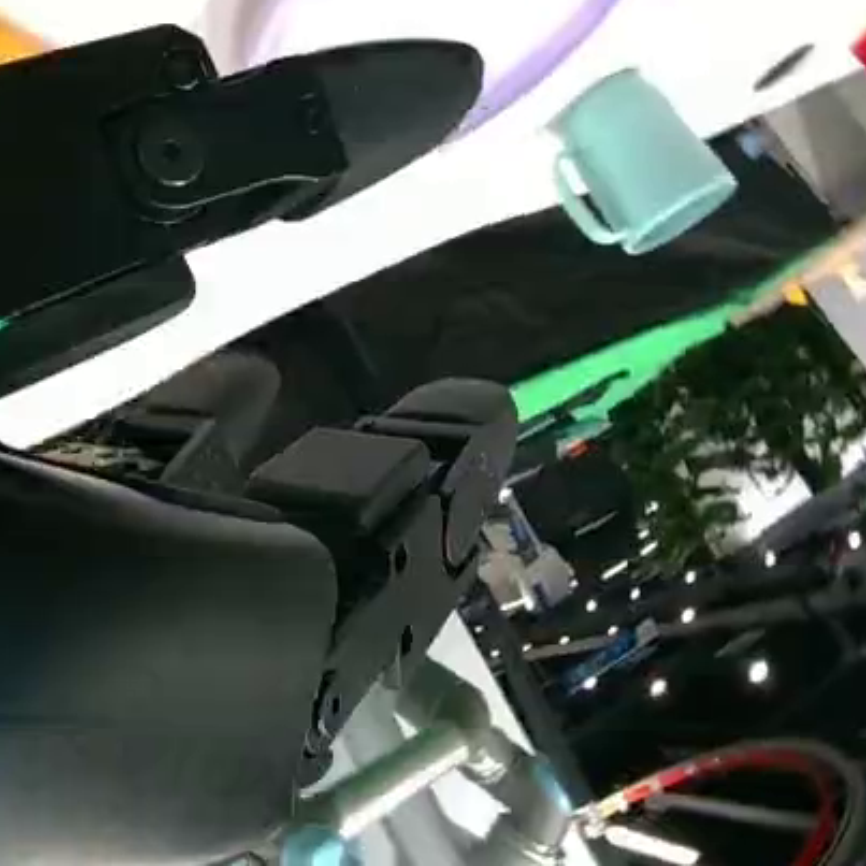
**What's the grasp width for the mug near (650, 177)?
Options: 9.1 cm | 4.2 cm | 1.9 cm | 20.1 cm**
9.1 cm

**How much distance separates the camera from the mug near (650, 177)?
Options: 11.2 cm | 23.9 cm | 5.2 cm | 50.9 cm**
50.9 cm

